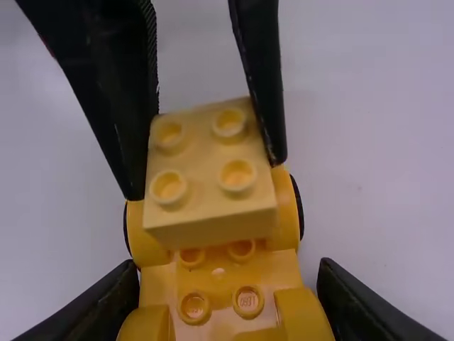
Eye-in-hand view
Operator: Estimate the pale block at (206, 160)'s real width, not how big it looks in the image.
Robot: Around 3.2 centimetres.
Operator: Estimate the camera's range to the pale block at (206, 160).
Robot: Around 7.7 centimetres.
